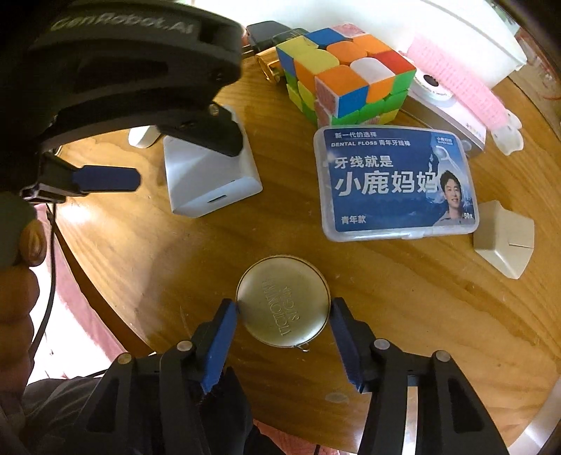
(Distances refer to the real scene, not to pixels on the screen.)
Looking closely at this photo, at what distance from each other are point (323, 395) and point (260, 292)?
0.294 feet

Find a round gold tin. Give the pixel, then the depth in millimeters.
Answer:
(282, 300), 113 millimeters

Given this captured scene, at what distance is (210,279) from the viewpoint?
0.450 feet

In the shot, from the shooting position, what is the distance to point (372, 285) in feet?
0.40

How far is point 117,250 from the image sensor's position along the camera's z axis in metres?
0.15

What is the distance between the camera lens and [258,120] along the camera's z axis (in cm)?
13.4

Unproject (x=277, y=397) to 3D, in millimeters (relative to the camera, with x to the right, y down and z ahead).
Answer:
(-5, 108, 130)

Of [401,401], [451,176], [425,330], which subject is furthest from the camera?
[425,330]

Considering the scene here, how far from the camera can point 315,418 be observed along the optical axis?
4.92 inches

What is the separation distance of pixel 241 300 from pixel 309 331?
41 mm

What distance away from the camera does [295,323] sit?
4.37 inches

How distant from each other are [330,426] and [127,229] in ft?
0.77

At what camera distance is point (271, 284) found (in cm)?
11.5

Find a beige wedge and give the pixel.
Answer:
(503, 238)

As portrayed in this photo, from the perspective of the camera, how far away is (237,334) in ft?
0.44

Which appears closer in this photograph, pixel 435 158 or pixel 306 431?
pixel 435 158

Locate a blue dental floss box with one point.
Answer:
(394,182)

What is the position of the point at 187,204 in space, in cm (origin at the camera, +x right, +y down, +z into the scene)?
(-5.5, -2.5, 11.2)

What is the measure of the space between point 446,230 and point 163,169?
0.632 ft

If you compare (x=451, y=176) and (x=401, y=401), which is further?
(x=451, y=176)
